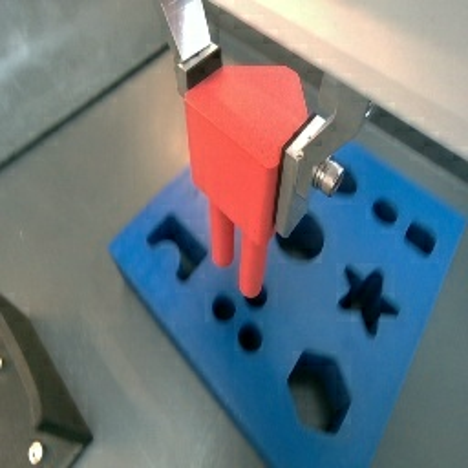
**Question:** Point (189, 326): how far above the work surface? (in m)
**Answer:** 0.049 m.

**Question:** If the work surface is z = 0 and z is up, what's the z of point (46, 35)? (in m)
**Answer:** 0.059 m.

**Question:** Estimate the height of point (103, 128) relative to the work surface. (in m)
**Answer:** 0.000 m.

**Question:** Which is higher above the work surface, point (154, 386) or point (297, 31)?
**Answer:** Point (297, 31).

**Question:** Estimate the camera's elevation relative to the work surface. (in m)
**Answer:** 0.256 m.

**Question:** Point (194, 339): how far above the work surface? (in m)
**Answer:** 0.049 m.

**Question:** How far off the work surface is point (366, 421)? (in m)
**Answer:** 0.049 m.

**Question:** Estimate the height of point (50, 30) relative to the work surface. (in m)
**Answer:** 0.061 m.

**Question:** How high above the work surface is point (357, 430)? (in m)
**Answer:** 0.049 m.

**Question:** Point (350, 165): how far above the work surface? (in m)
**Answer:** 0.048 m.

